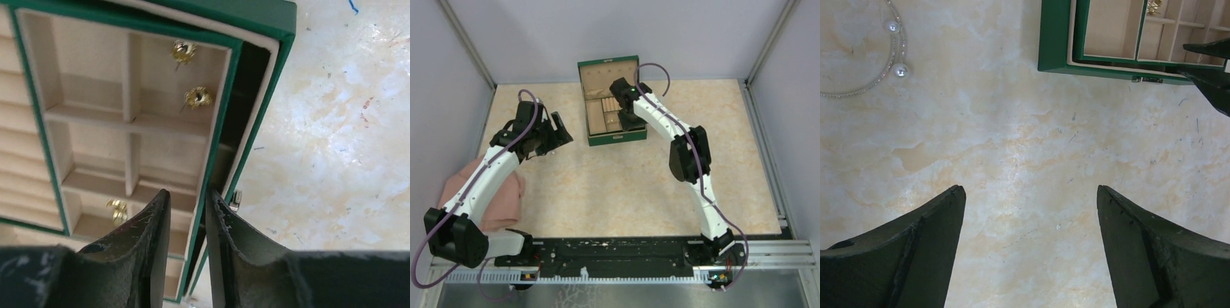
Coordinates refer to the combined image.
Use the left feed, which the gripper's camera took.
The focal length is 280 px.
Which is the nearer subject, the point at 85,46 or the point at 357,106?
the point at 85,46

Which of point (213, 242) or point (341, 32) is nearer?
point (213, 242)

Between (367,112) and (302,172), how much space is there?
6.0 centimetres

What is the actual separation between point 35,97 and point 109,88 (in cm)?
3.3

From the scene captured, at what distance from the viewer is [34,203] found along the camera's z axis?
17.7 cm

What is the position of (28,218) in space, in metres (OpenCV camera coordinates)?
(-0.122, 0.044, 0.184)

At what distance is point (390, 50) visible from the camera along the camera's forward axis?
14.5cm

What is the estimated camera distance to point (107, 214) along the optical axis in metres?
0.189

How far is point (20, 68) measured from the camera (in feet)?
0.386

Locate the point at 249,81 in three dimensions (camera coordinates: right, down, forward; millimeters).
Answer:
(18, -30, 114)

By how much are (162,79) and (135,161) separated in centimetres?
5.0

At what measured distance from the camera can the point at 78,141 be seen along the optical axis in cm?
15.3

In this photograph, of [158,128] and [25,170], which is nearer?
[158,128]

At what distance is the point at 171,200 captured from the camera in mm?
163

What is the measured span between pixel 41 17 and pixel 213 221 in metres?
0.106

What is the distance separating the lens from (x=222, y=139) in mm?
134

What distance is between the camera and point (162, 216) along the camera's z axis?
0.362 feet
